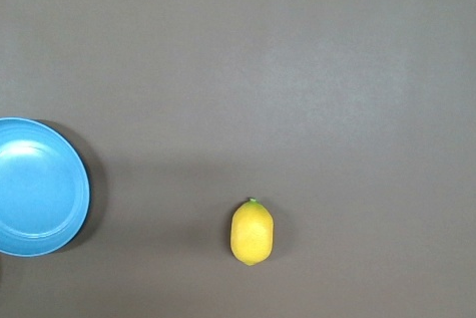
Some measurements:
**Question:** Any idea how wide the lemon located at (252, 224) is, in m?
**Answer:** 0.056 metres

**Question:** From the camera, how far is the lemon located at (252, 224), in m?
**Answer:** 0.504 metres

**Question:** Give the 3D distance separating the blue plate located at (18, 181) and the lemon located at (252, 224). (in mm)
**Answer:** 342 millimetres

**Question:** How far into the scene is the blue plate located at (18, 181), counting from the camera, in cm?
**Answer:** 55.1 centimetres

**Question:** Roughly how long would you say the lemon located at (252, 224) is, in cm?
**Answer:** 9.0 centimetres

